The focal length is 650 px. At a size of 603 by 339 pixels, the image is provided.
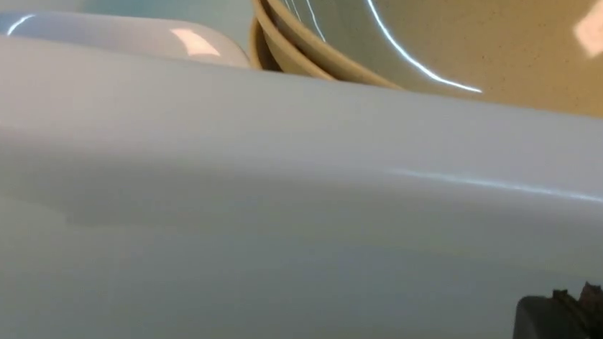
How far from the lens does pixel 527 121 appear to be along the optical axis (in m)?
0.14

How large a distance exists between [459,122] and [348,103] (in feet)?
0.08

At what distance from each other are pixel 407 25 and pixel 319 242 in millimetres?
231

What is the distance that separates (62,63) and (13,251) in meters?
0.05

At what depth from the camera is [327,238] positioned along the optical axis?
139mm

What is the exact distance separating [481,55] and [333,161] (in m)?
0.25

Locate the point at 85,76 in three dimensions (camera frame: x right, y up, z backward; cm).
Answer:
(-4.4, 1.9, -13.5)

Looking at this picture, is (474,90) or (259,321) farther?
(474,90)

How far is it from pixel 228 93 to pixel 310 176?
2.5 cm

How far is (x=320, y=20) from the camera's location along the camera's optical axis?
309mm

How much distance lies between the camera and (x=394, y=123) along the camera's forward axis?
5.32 inches

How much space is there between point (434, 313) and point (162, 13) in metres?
0.36

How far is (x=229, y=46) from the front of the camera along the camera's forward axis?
29.4 cm

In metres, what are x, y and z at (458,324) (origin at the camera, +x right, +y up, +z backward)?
(0.039, -0.039, -0.160)

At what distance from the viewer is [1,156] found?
0.13 m

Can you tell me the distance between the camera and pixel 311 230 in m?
0.14

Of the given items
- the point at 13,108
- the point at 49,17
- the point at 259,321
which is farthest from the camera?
the point at 49,17

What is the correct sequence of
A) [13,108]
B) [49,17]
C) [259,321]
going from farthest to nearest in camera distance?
1. [49,17]
2. [259,321]
3. [13,108]

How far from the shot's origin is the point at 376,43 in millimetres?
339

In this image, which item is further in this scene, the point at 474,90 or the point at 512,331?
the point at 474,90

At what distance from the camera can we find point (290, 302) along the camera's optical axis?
160 millimetres

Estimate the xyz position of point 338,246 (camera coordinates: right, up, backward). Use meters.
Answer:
(0.008, -0.017, -0.141)

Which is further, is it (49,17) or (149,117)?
(49,17)
